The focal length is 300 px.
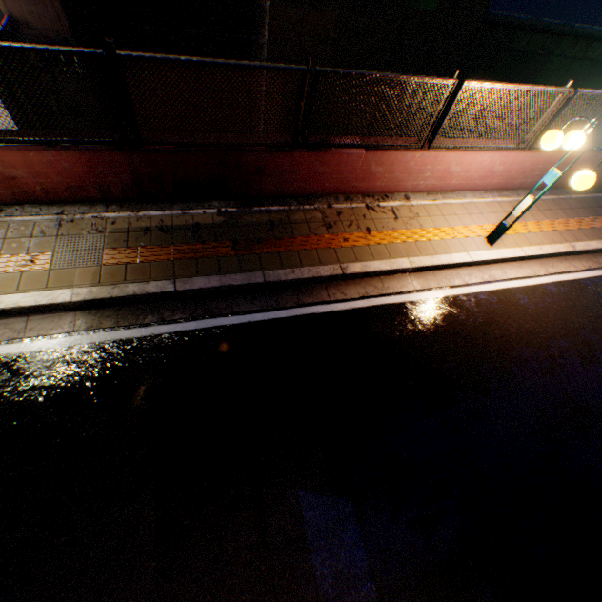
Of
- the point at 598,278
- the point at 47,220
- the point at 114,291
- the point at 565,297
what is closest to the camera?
the point at 114,291

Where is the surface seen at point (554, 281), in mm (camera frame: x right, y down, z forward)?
(5329, -419, 6429)

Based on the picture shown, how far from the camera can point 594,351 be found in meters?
5.59

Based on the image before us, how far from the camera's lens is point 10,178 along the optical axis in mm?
4567

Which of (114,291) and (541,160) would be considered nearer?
(114,291)

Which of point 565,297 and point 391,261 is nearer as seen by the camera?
point 391,261

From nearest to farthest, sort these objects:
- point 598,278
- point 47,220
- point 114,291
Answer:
point 114,291 < point 47,220 < point 598,278

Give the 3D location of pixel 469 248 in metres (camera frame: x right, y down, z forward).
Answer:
(3.42, -1.09, 6.23)

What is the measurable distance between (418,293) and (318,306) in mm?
1958

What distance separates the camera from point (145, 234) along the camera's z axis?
5.10 meters

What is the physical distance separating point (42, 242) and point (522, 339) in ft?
26.8

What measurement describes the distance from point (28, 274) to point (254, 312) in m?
3.29

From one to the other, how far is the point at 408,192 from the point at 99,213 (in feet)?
20.0

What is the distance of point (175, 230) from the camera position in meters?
5.25

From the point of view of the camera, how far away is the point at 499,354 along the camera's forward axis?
5.22m

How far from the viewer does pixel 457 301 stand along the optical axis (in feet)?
18.7

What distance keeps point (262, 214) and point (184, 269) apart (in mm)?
1848

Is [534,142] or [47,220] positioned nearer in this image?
[47,220]

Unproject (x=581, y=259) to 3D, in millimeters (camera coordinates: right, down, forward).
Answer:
(6353, -949, 6938)

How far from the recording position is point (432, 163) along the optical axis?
6.25m

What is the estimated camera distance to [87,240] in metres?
4.86

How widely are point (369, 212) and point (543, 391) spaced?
172 inches

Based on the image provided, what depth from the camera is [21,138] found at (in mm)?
4398
